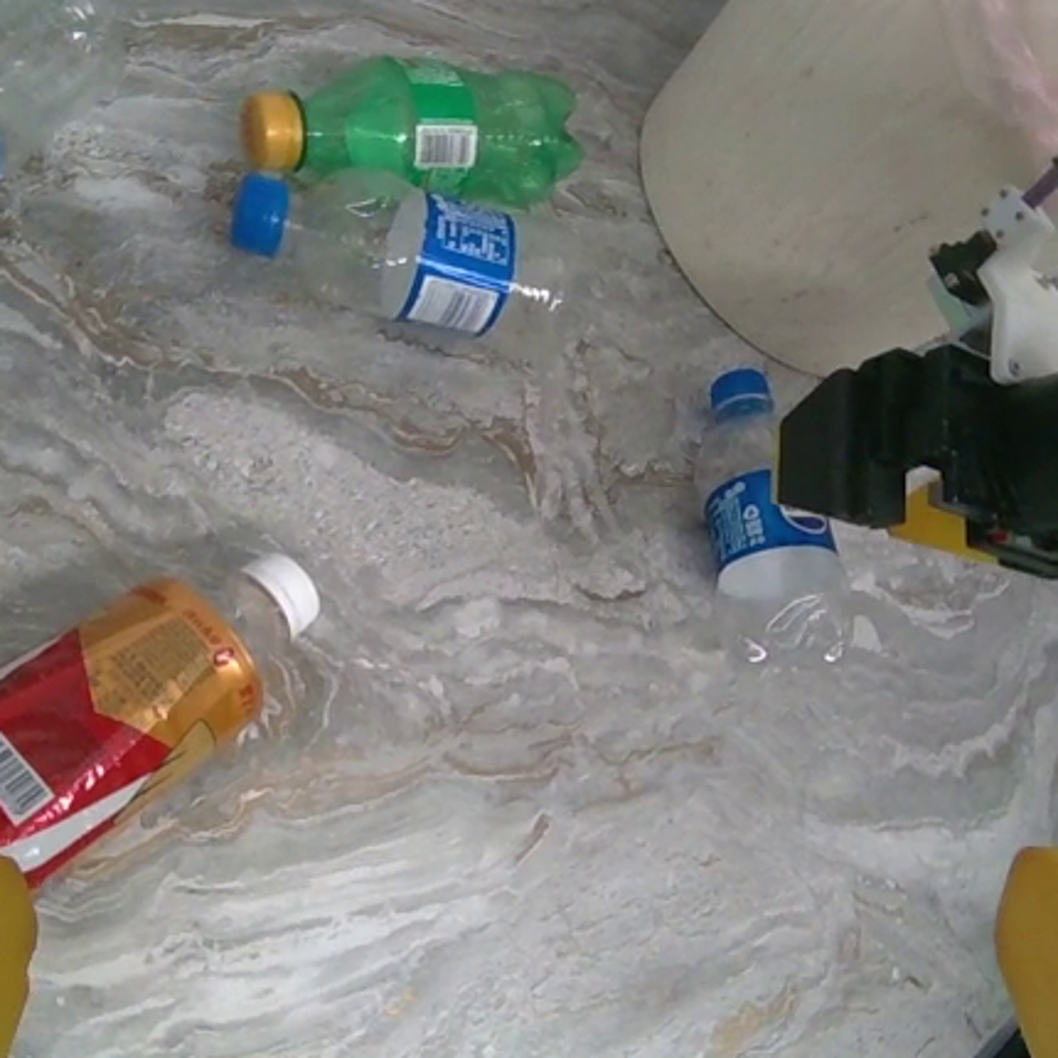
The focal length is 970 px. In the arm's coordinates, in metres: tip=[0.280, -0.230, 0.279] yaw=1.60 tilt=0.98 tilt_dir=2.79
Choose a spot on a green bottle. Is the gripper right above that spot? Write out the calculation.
Green bottle: at (476, 136)
Going straight down, the gripper lands at: (107, 961)
Offset right in the image ≈ 0.090 m
Offset up in the image ≈ 0.337 m
Image right, in the arm's axes = (cos(yaw), sin(yaw)) = (cos(1.60), sin(1.60)) = (-0.029, 1.000)
Image up, in the arm's axes = (-sin(yaw), cos(yaw)) = (-1.000, -0.029)
Move = offset right · image right + offset up · image up = 0.090 · (-0.029, 1.000) + 0.337 · (-1.000, -0.029) = (-0.340, 0.080) m
New position = tip + move = (0.280, -0.230) + (-0.340, 0.080) = (-0.060, -0.150) m
Length of the move = √((-0.340)² + 0.080²) = 0.349 m
Lined up (within 0.02 m)? 0.349 ≥ 0.02, so no
